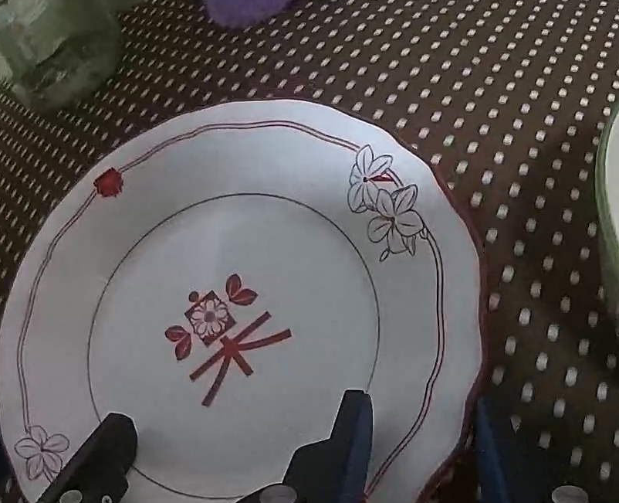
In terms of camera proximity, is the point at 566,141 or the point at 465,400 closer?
the point at 465,400

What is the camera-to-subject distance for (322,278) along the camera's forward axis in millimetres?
162

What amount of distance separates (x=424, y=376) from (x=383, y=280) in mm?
36

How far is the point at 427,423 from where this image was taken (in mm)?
117

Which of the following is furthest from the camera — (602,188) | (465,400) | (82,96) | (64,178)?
(82,96)

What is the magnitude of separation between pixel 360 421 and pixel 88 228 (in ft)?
0.441

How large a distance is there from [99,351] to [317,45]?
188 millimetres

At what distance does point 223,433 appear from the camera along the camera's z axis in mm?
146

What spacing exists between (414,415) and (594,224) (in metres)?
0.106

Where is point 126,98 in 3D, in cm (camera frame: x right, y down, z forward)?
(-11.5, -9.2, 26.6)

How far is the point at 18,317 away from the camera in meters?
0.158

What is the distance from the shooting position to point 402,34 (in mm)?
237

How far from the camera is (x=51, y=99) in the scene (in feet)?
0.879

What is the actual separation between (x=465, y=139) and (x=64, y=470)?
0.191 meters

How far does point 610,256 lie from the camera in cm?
8.5

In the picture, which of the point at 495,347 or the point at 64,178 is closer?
the point at 495,347

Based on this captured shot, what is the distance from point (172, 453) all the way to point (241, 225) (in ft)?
0.281

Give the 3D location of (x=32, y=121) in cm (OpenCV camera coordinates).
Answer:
(-20.3, -9.3, 29.0)

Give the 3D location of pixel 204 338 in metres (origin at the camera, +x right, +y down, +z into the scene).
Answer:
(-0.038, 0.030, 0.164)

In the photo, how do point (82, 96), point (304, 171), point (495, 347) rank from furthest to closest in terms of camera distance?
point (82, 96), point (304, 171), point (495, 347)

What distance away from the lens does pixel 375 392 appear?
13.4cm

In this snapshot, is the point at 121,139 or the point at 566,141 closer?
the point at 566,141

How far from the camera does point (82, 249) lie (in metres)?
0.177
